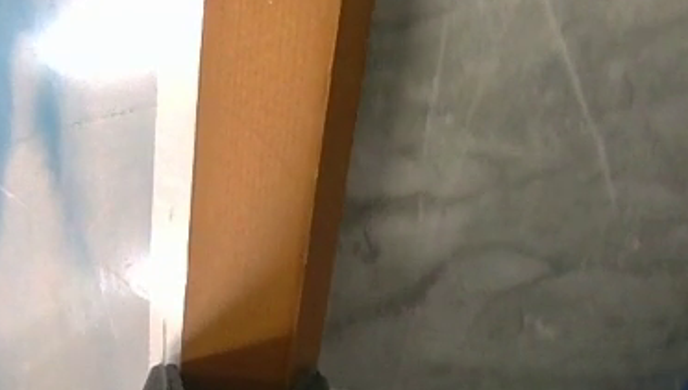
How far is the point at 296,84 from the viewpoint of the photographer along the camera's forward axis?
115 mm

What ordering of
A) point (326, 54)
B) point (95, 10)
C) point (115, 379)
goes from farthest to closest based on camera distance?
point (115, 379) → point (95, 10) → point (326, 54)

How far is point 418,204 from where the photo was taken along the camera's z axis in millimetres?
137

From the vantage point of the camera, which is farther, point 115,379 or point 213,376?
point 115,379

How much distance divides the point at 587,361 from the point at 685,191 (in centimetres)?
3.3

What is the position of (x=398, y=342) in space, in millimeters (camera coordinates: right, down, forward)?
(10, 27, 147)

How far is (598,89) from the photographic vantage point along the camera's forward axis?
124 mm

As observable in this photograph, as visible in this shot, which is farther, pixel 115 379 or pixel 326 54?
pixel 115 379

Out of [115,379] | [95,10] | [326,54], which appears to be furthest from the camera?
[115,379]

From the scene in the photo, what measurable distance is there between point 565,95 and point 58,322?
0.344ft

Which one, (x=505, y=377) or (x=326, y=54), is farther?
(x=505, y=377)

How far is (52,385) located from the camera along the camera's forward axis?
164mm

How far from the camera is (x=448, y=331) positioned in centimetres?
14.3

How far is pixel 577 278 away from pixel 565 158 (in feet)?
0.067

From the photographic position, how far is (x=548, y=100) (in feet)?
0.414

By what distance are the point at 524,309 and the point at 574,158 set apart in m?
0.028

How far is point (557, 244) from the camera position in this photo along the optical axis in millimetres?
133

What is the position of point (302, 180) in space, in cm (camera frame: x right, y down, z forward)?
(-0.6, -0.2, 11.9)

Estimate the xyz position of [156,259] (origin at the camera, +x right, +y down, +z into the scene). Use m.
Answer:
(-0.035, 0.012, 0.148)

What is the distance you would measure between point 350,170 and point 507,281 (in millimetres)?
32

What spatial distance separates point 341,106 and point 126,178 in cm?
4.6

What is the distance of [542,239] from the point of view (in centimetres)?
13.3

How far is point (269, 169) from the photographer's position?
120 millimetres
